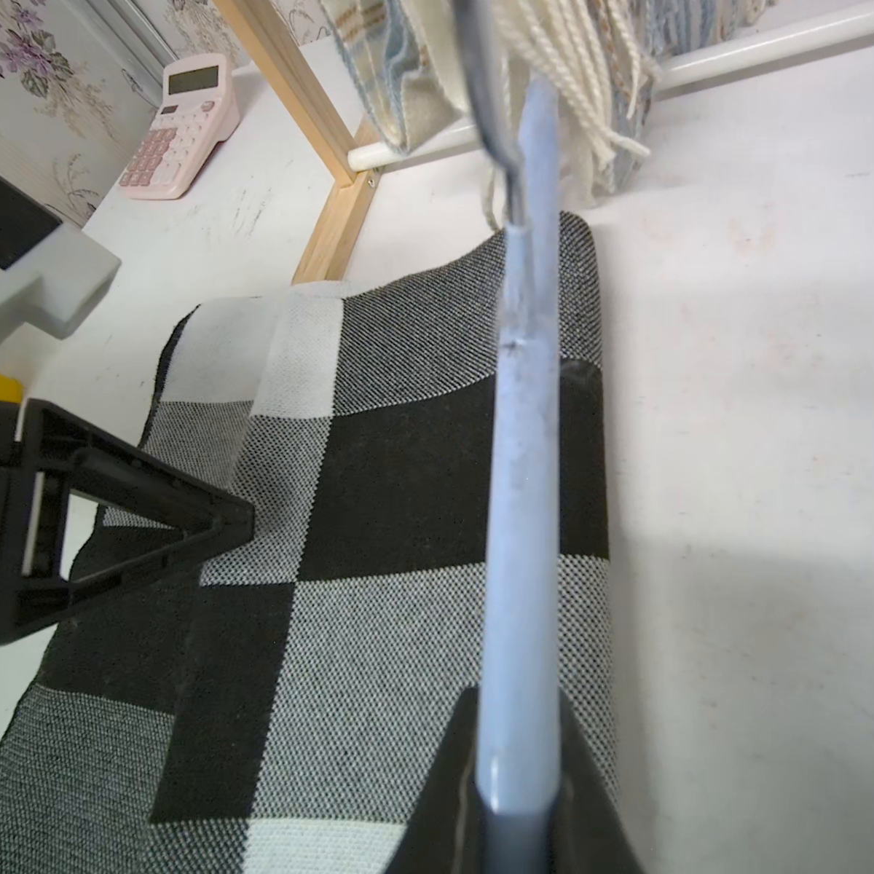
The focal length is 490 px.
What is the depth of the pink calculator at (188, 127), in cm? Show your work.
Physical size ≈ 14.8 cm
Edges: (159, 198), (218, 54)
Apparent size = √((218 - 159)² + (198 - 54)²) = 156 px
Depth = focal length · physical size / apparent size = 490 · 14.8 / 156 = 46.5 cm
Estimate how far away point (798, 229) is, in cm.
21.4
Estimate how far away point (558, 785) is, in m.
0.07
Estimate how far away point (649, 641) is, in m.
0.17
